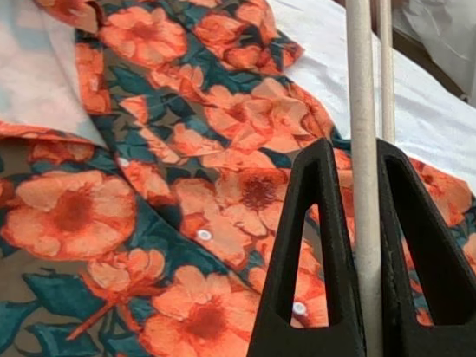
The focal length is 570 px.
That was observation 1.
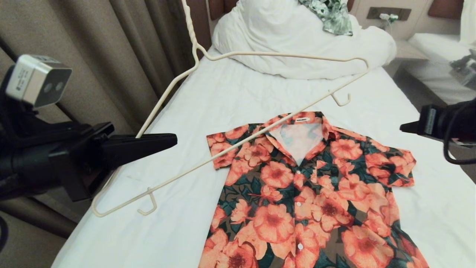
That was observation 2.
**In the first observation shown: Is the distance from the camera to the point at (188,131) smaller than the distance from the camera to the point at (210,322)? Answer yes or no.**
No

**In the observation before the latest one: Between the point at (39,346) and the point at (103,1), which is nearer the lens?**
Comparing how far the point at (103,1) and the point at (39,346) are from the camera, the nearer is the point at (39,346).

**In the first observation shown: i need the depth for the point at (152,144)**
The distance from the camera to the point at (152,144) is 0.563 meters.

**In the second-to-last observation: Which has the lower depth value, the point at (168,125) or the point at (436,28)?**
Between the point at (168,125) and the point at (436,28), the one that comes first in depth is the point at (168,125).

